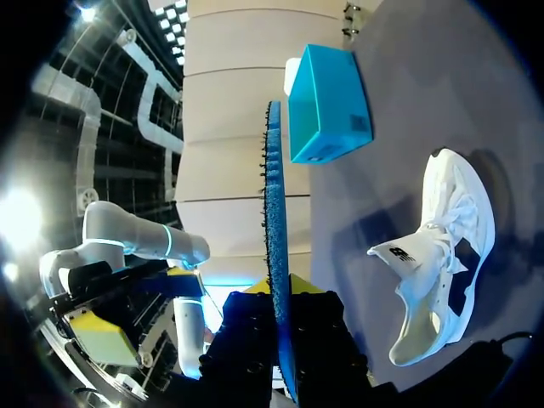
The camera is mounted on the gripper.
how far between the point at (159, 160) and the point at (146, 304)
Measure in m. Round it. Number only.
4.4
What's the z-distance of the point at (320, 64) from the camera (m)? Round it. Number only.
0.3
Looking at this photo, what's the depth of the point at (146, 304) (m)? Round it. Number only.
3.4
